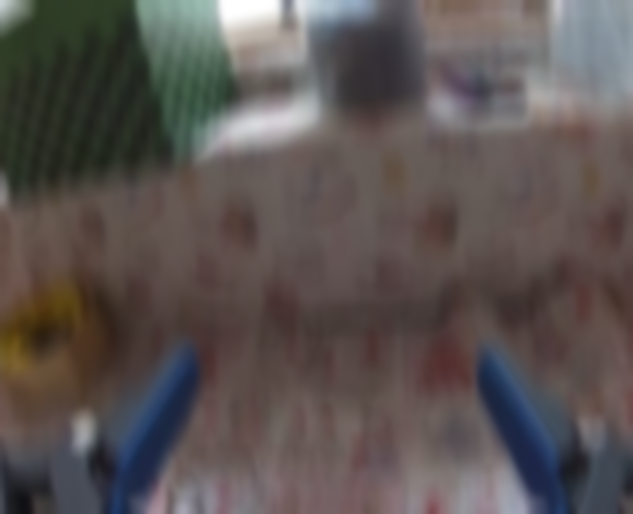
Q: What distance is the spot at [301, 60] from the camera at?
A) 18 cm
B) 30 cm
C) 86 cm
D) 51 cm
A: B
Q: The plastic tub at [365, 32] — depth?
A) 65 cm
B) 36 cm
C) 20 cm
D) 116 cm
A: C
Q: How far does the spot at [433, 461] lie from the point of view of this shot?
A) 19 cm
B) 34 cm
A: A
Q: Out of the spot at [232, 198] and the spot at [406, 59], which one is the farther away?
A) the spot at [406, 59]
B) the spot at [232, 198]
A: B
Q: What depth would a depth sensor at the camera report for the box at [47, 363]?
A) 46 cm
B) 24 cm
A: B
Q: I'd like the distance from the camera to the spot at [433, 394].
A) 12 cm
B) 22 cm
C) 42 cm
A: B
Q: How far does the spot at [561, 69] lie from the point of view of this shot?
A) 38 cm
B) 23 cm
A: B
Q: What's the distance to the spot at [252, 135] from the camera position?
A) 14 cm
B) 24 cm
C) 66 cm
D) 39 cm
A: B
